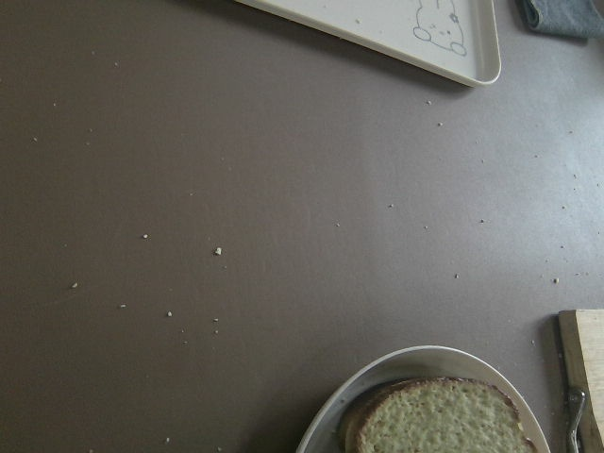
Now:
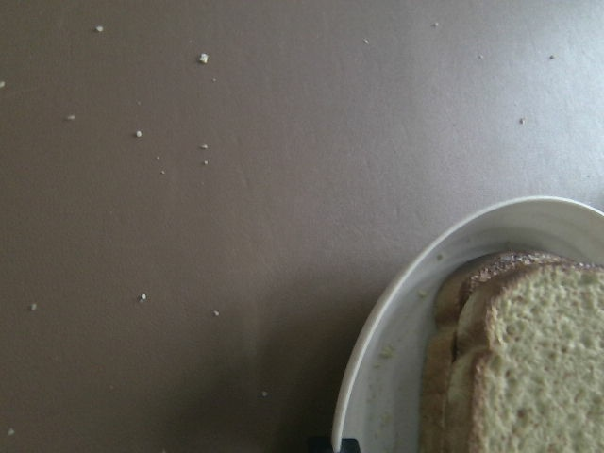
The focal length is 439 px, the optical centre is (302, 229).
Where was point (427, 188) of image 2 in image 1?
[381, 338]
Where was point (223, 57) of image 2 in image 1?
[232, 247]
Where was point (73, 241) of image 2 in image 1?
[120, 400]
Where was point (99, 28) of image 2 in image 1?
[145, 234]
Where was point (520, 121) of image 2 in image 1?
[455, 276]
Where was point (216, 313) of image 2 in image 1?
[220, 451]
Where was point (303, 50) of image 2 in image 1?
[291, 235]
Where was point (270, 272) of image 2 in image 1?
[260, 415]
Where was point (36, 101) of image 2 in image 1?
[99, 294]
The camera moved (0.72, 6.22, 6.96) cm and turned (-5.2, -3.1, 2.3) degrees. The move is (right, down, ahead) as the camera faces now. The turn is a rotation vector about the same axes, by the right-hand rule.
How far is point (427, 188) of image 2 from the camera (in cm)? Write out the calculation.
Same point in image 1: (381, 338)
Lens distortion: small
With the camera's turn undone = (381, 338) rotated by (5.2, 3.1, -2.3) degrees = (408, 294)
Parallax in y = 294 − 188 = 106 px
Pixels from centre = 294 − 229 = 65 px
Depth = (focal length × move down − pixels from centre × move ahead) ÷ parallax = (439 × 6.22 − 65 × 6.96) ÷ 106 = (2730.58 − 452.4) ÷ 106 = 2278.18 ÷ 106 = 21.5 cm
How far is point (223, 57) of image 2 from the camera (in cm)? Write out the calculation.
Same point in image 1: (232, 247)
Lens distortion: small
With the camera's turn undone = (232, 247) rotated by (5.2, 3.1, -2.3) degrees = (256, 209)
Parallax in y = 209 − 57 = 152 px
Pixels from centre = 209 − 229 = -20 px
Depth = (focal length × move down − pixels from centre × move ahead) ÷ parallax = (439 × 6.22 − (-20) × 6.96) ÷ 152 = (2730.58 − (-139.2)) ÷ 152 = 2869.78 ÷ 152 = 18.9 cm
